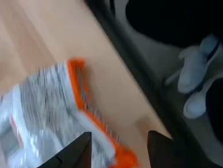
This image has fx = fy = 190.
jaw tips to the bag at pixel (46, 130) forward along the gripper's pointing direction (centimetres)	3.4
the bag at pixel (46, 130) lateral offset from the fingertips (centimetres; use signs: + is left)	+5.4
